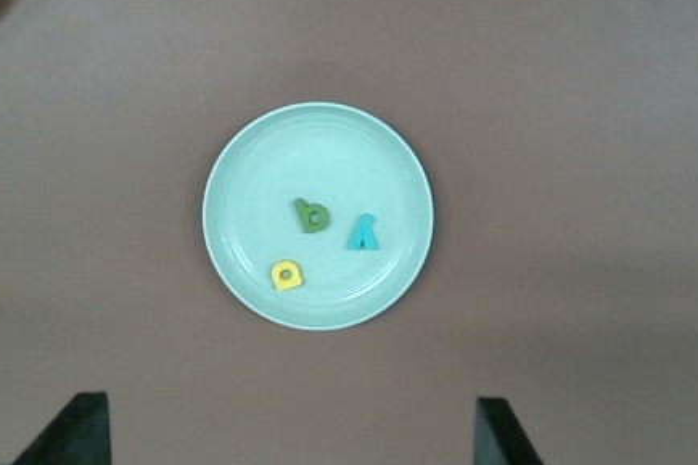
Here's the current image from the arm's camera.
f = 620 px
Estimate the blue plate's real width, not how big it looks in the image. Use inches.
7.8 in.
Please report the distance between the lens and the blue plate. Use inches.
21.6 in.
